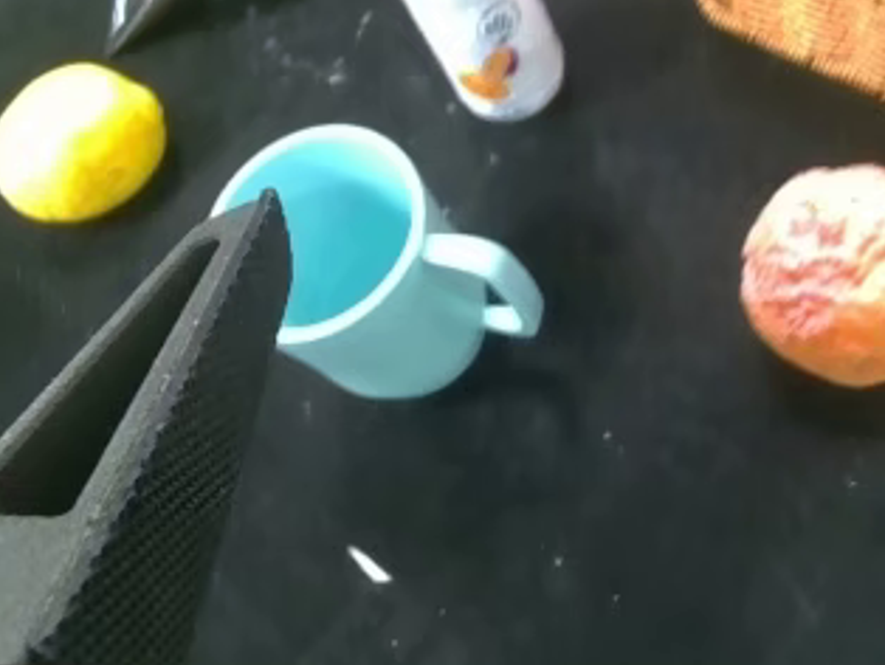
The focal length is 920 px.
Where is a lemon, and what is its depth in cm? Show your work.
Location: (80, 128)
Edges: (12, 207), (136, 83)
Apparent size = √((136 - 12)² + (207 - 83)²) = 175 px
Real size ≈ 8.1 cm
Distance = focal length · real size / apparent size = 920 · 8.1 / 175 = 42.6 cm
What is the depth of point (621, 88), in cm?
40.9
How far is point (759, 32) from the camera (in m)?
0.39
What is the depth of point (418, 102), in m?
0.43
